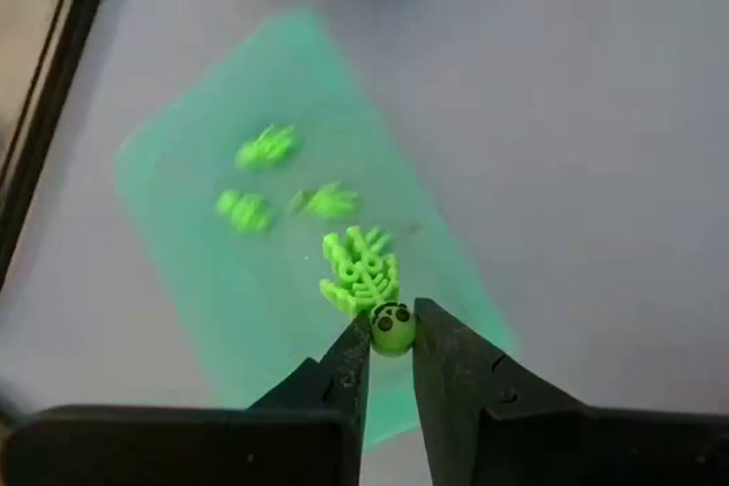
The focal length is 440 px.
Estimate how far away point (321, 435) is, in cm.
3.5
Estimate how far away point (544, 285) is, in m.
0.217
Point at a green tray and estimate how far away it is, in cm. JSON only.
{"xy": [262, 323], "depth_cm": 26.5}
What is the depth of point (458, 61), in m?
0.235
